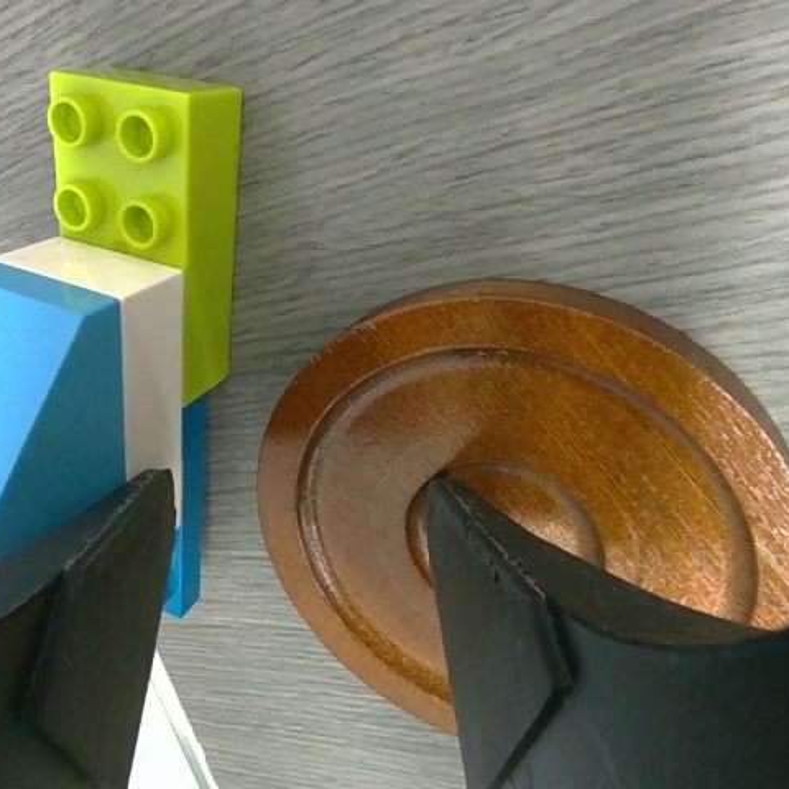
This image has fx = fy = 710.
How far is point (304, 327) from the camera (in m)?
0.154
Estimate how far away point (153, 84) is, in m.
0.126
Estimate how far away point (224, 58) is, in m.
0.137
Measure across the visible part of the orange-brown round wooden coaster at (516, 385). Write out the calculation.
Physical span ≈ 10.6 cm
Edges: (273, 563), (760, 409)
Apparent span = sqrt((760 - 273)^2 + (563 - 409)^2) = 511 px
